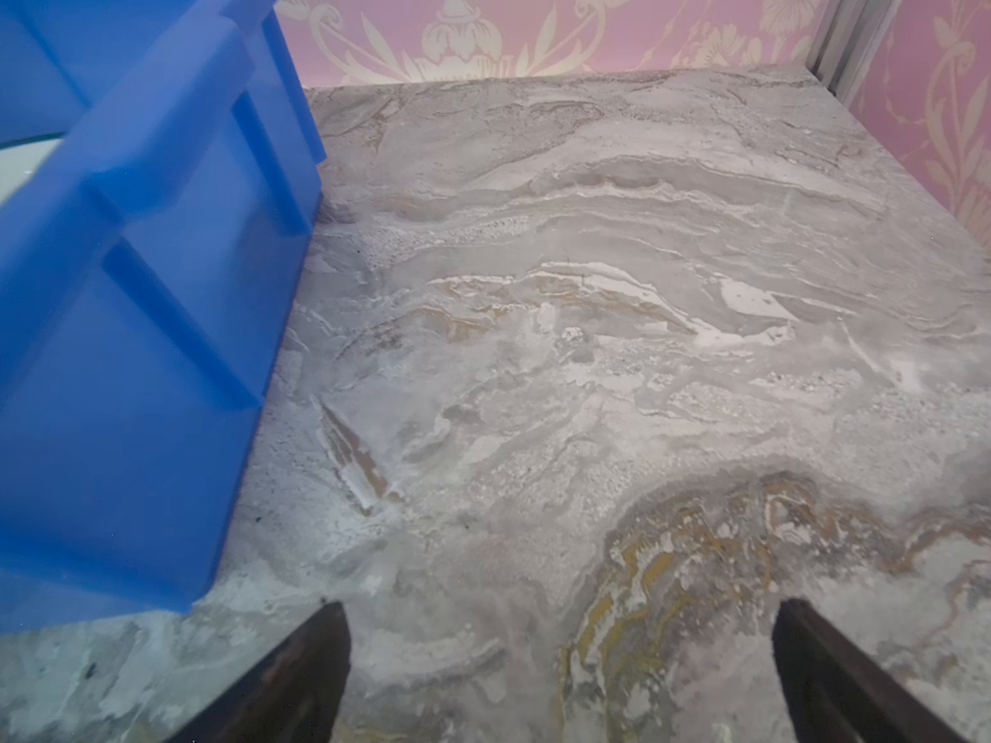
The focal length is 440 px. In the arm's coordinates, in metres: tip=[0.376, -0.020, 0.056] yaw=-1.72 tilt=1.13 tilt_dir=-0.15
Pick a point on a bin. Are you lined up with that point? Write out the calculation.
Bin: pixel (104, 302)
Going straight down, the gripper lands at: (556, 657)
Offset right in the picture ≈ -0.106 m
Offset up in the picture ≈ 0.059 m
Picture right, in the arm's axes = (cos(yaw), sin(yaw)) = (cos(-1.72), sin(-1.72)) = (-0.149, -0.989)
Picture up, in the arm's axes = (-sin(yaw), cos(yaw)) = (0.989, -0.149)
Move = offset right · picture right + offset up · picture up = -0.106 · (-0.149, -0.989) + 0.059 · (0.989, -0.149) = (0.074, 0.096) m
Target = tip + move = (0.376, -0.020) + (0.074, 0.096) = (0.450, 0.076) m
Distance to move = √(0.074² + 0.096²) = 0.121 m
Lined up (within 0.02 m)? 0.121 ≥ 0.02, so no
